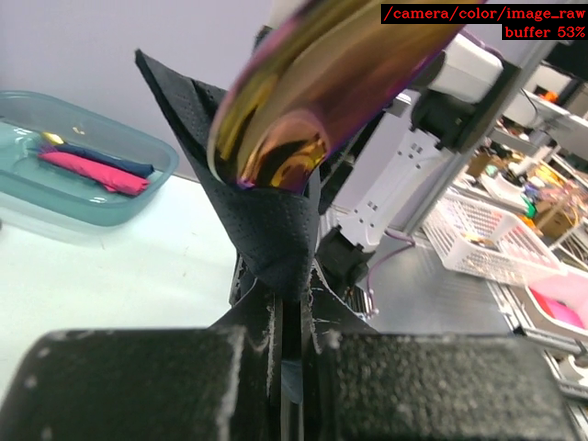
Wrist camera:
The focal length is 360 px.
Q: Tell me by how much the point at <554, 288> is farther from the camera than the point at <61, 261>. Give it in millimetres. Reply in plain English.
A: By about 432mm.
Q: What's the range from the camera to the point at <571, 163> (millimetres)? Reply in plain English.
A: It's 3696mm away.
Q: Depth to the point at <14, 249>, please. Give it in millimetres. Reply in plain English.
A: 519mm or so.
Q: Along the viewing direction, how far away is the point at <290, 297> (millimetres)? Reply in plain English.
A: 99mm.
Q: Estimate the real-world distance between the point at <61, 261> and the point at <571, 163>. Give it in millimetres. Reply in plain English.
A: ~4558mm
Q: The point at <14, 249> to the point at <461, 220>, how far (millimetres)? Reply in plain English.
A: Looks like 1080mm.
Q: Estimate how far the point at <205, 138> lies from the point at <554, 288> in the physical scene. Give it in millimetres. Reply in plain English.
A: I get 1153mm.
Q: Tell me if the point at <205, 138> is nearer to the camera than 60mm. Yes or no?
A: no
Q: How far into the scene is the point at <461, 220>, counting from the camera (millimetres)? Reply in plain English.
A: The depth is 1091mm.
